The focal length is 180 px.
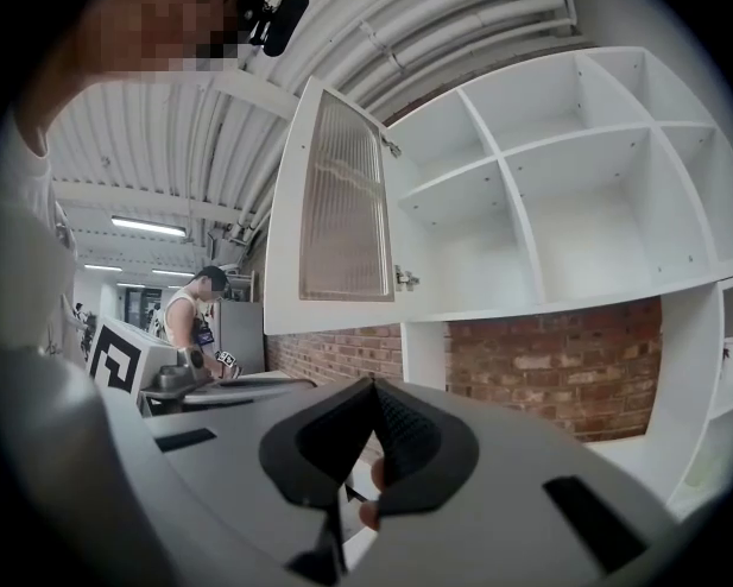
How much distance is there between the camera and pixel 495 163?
27.8cm

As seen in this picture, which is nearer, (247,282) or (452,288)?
(452,288)

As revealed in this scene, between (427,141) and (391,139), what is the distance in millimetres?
145

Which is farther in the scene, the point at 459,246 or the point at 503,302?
the point at 459,246

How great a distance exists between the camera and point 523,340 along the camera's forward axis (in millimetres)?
446

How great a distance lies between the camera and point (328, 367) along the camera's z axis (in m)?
1.136

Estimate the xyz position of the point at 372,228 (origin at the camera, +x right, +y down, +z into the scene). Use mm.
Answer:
(12, -137, 365)

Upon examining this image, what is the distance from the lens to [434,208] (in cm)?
46.8

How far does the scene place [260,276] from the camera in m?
2.346

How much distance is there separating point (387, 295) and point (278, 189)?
0.273m

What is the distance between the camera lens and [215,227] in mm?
2493

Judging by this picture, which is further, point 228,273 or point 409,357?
point 228,273

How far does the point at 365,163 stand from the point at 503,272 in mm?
484

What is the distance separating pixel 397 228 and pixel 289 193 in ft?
0.890

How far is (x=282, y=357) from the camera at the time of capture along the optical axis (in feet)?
5.579

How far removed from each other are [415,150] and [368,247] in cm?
52.6

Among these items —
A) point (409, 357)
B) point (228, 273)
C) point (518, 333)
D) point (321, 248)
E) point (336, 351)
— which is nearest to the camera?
point (321, 248)

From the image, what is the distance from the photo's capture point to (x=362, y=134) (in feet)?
1.280

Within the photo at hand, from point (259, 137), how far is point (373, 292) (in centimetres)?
195.9

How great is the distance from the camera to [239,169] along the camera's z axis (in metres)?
1.523

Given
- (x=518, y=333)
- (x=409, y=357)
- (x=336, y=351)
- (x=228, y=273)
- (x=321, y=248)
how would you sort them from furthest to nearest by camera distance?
(x=228, y=273) → (x=336, y=351) → (x=518, y=333) → (x=409, y=357) → (x=321, y=248)

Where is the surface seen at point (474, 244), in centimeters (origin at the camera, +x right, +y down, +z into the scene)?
(34.3, -15.6, 50.5)

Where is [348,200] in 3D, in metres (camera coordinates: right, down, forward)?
(-0.036, -0.184, 0.329)
